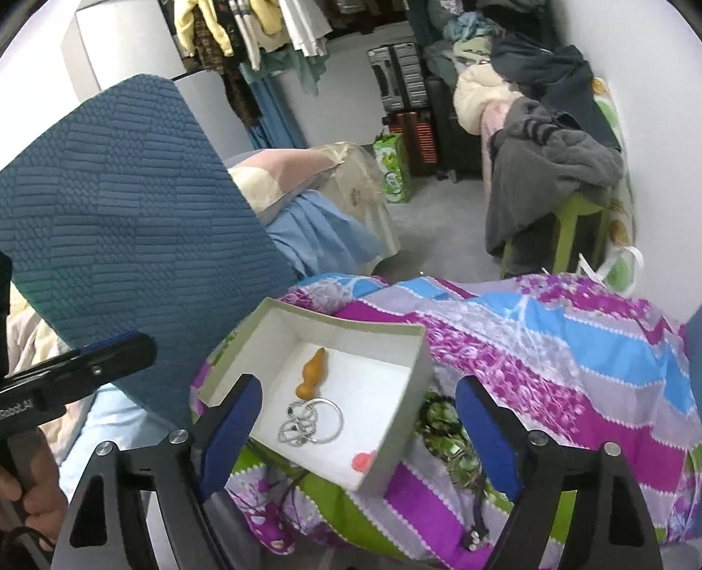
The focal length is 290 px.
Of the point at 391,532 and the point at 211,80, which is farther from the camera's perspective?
the point at 211,80

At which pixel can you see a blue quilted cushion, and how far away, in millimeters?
[123, 222], 272 millimeters

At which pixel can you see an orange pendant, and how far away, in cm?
(313, 372), 40.5 cm

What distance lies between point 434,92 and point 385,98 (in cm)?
28.9

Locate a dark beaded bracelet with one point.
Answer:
(440,409)

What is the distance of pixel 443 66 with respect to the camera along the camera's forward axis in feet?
3.503

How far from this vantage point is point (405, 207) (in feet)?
4.791

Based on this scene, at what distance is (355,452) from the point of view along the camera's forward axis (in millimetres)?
316

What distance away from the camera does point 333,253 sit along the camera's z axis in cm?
66.1

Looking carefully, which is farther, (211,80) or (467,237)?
(211,80)

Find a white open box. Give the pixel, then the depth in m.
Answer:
[418,362], 0.275 m

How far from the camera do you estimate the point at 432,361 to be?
0.333 m

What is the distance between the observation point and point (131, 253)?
289 millimetres

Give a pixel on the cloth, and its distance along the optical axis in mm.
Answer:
(568,344), 301 mm

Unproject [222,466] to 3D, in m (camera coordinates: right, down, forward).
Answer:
(-0.040, 0.055, 0.069)

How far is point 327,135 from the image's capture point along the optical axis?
2.268 metres

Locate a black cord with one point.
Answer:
(474, 508)

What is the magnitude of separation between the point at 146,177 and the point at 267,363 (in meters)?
0.329

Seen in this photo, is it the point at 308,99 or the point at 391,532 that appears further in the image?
the point at 308,99

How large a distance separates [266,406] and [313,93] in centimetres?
172.0

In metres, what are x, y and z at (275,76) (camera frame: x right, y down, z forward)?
(-0.635, -1.776, 1.907)

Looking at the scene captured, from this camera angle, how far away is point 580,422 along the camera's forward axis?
225 millimetres

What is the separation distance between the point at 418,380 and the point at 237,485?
255mm
